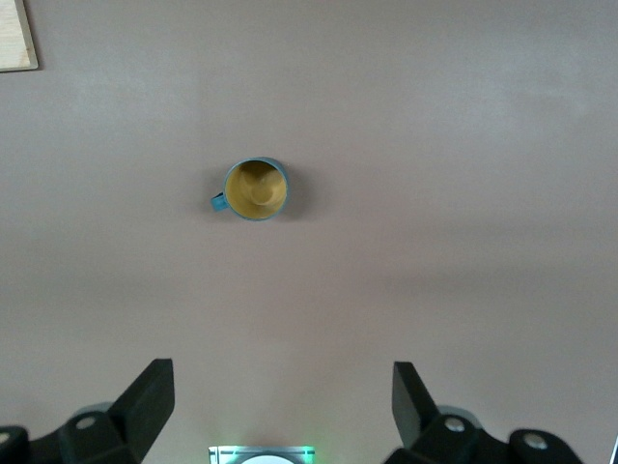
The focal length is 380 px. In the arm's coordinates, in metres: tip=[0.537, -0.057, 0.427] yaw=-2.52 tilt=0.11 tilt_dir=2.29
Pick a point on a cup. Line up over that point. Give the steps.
Cup: at (254, 192)
Spot straight below the gripper: (298, 211)
Offset right in the picture ≈ -0.067 m
Offset up in the picture ≈ 0.030 m
Picture right, in the arm's axes = (cos(yaw), sin(yaw)) = (cos(-2.52), sin(-2.52)) = (-0.813, -0.582)
Picture up, in the arm's axes = (-sin(yaw), cos(yaw)) = (0.582, -0.813)
Move = offset right × picture right + offset up × picture up = -0.067 × (-0.813, -0.582) + 0.030 × (0.582, -0.813) = (0.072, 0.015) m
Target = tip + move = (0.537, -0.057) + (0.072, 0.015) = (0.609, -0.042) m
Length of the move = √(0.072² + 0.015²) = 0.074 m
Lined up to begin with (within 0.02 m)? 0.074 ≥ 0.02, so no
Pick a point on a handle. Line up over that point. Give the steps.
Handle: at (217, 202)
Spot straight below the gripper: (298, 211)
Offset right in the picture ≈ -0.106 m
Offset up in the picture ≈ 0.025 m
Picture right, in the arm's axes = (cos(yaw), sin(yaw)) = (cos(-2.52), sin(-2.52)) = (-0.813, -0.582)
Picture up, in the arm's axes = (-sin(yaw), cos(yaw)) = (0.582, -0.813)
Move = offset right × picture right + offset up × picture up = -0.106 × (-0.813, -0.582) + 0.025 × (0.582, -0.813) = (0.101, 0.041) m
Target = tip + move = (0.537, -0.057) + (0.101, 0.041) = (0.638, -0.016) m
Length of the move = √(0.101² + 0.041²) = 0.109 m
Lined up to begin with (within 0.02 m)? 0.109 ≥ 0.02, so no
